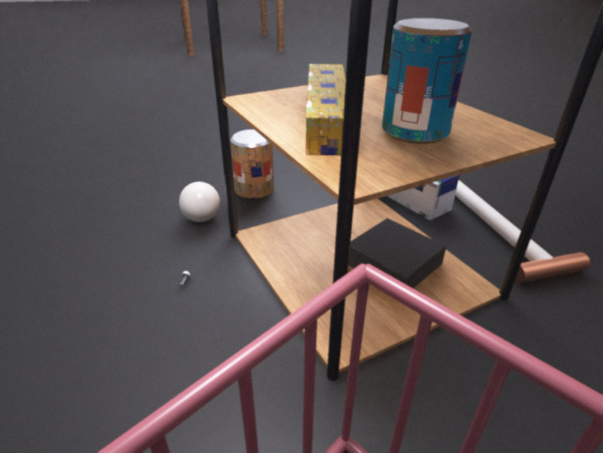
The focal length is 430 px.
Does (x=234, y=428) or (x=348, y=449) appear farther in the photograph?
(x=234, y=428)

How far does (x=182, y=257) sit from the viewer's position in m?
0.65

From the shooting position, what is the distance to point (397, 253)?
23.39 inches

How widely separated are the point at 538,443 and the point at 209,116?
1.02 metres

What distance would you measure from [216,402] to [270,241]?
0.28 metres

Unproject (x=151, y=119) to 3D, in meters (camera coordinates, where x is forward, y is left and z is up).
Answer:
(1.135, 0.398, 0.284)

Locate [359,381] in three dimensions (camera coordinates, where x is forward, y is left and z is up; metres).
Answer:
(0.468, -0.064, -0.170)

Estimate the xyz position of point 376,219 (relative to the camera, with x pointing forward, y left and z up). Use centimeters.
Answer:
(72.8, -12.8, 1.2)

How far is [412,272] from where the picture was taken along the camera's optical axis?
22.03 inches

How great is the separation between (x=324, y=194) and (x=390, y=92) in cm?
38.3

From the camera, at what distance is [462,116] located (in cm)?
51.7

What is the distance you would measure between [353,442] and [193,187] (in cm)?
45.5

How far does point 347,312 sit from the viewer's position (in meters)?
0.55

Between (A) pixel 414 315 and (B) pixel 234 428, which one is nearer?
(B) pixel 234 428

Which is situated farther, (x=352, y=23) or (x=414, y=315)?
(x=414, y=315)

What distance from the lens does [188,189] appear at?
69.3 centimetres

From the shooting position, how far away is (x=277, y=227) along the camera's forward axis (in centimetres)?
70.5

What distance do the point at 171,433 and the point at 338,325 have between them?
7.67 inches

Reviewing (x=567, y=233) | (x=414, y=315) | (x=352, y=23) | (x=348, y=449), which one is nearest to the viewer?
(x=352, y=23)

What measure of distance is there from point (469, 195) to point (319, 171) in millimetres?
468

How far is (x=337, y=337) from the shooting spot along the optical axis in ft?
1.41

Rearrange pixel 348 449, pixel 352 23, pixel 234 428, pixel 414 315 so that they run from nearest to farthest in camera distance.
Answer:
pixel 352 23, pixel 348 449, pixel 234 428, pixel 414 315

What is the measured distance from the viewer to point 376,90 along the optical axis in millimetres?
602
